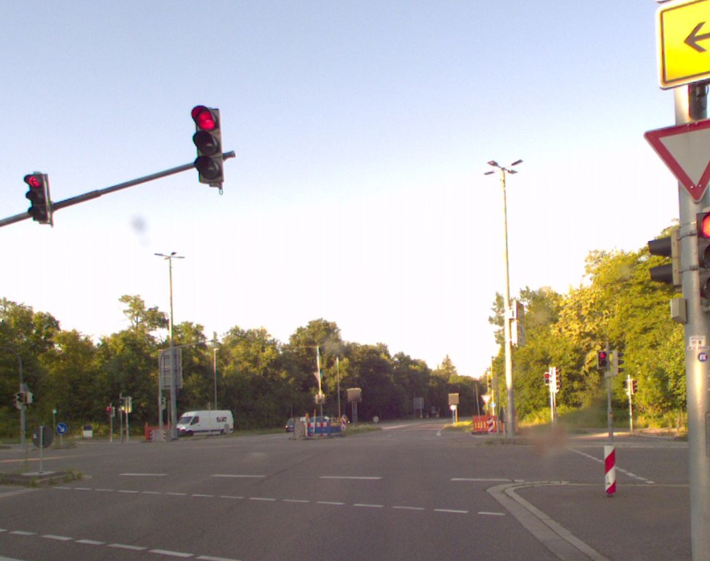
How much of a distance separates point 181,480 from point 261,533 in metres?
7.38

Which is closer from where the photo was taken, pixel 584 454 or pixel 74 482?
pixel 74 482

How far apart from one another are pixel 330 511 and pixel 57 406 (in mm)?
64549

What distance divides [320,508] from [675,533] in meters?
4.99

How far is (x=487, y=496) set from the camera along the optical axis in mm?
9992

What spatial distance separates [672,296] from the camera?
19.2 feet

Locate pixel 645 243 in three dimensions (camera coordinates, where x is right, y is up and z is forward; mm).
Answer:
(2922, 346, 6451)

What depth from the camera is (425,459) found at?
17.1 metres

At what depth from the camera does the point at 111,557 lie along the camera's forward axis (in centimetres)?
655

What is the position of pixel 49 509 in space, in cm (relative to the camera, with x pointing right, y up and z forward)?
(-502, -373, 1034)

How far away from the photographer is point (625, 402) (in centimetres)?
4663

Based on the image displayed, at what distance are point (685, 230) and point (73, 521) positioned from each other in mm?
8622

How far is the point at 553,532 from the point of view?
7108 mm

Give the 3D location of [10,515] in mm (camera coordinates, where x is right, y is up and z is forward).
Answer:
(-5411, -3642, 9890)

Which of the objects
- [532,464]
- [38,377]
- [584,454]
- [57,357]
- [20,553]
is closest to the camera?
[20,553]

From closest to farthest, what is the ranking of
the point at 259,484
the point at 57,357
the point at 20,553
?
the point at 20,553 → the point at 259,484 → the point at 57,357

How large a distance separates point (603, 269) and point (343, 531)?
63125 millimetres

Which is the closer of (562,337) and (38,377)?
(562,337)

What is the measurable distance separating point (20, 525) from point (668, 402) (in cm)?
4532

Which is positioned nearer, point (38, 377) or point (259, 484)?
point (259, 484)

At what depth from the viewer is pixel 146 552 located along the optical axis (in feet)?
21.9

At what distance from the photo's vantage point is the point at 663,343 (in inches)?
1677

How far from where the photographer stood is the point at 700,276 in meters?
5.61
